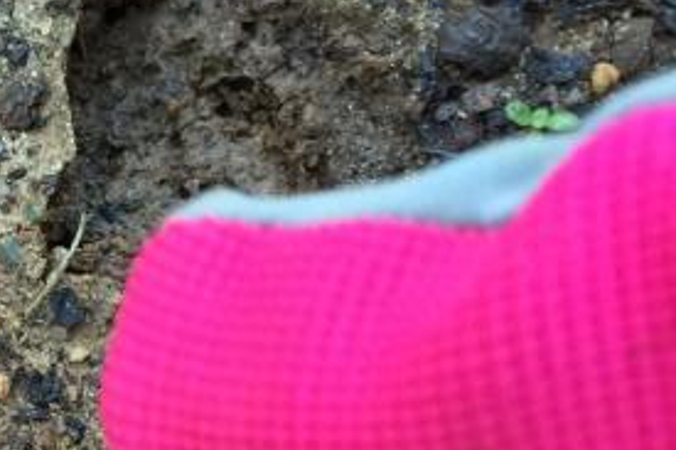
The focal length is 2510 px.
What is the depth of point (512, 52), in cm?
24.6
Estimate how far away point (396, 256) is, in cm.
19.0
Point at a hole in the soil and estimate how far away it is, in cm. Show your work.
Position in the image: (222, 67)
Opposite edges: (70, 82), (399, 47)
Span in pixels = √((399 - 70)² + (82 - 47)²) = 331 px
True span ≈ 3.3 cm
Depth = focal length × true span / span in pixels = 2510 × 3.3 / 331 = 25.0 cm
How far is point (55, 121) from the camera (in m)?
0.24
